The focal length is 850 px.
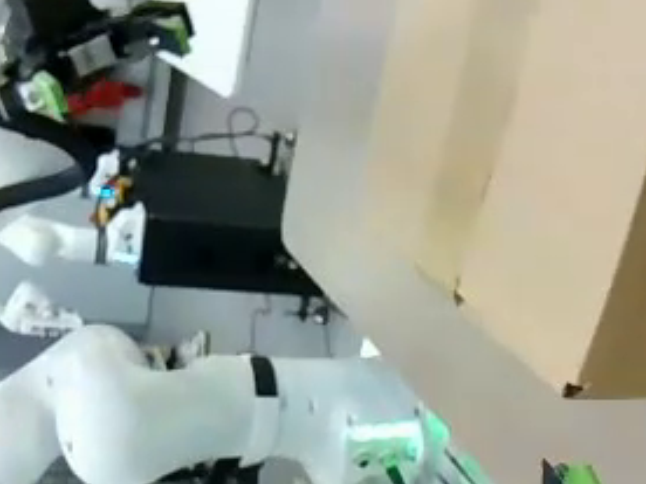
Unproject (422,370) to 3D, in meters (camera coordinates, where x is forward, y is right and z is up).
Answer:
(0.657, 0.078, -0.100)

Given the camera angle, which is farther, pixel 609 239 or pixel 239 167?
pixel 239 167

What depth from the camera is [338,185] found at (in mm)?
855

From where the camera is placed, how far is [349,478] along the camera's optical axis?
866 millimetres

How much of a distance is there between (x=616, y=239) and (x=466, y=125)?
0.130 meters

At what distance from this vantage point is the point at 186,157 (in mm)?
3363

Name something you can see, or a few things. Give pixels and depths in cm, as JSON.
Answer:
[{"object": "box", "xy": [626, 29], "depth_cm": 31.0}]

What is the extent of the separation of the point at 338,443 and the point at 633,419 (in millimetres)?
456

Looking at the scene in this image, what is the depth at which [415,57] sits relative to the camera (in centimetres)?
47.6

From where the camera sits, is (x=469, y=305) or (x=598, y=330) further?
(x=469, y=305)

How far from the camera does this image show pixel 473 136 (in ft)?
1.348

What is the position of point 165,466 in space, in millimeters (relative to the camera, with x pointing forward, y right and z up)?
(743, -142, -202)

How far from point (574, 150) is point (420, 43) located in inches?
6.49

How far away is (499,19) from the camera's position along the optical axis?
0.397 meters

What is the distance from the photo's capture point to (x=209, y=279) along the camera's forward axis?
2708 mm

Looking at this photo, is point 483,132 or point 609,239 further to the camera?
point 483,132

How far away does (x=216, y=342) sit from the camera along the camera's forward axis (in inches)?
157.95

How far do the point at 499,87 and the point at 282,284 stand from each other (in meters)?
2.412
